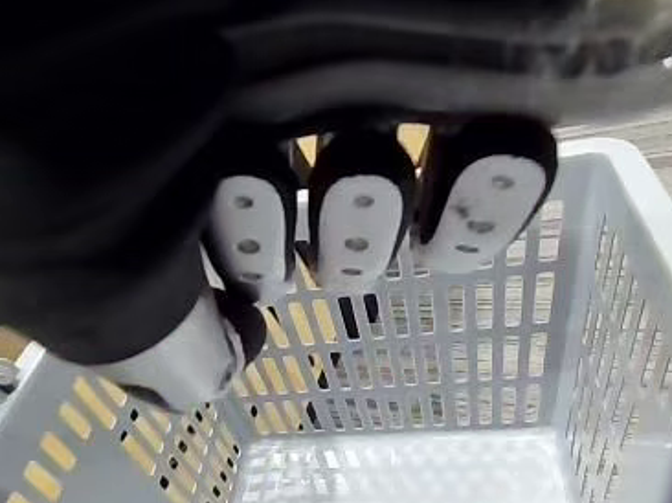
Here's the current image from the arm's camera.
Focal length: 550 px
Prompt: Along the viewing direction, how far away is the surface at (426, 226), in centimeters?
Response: 9.8

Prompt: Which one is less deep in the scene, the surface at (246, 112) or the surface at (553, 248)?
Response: surface at (246, 112)

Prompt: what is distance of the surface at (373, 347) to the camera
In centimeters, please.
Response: 33.4

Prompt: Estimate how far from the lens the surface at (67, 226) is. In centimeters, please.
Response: 5.9

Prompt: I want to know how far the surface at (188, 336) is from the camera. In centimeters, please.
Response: 8.9

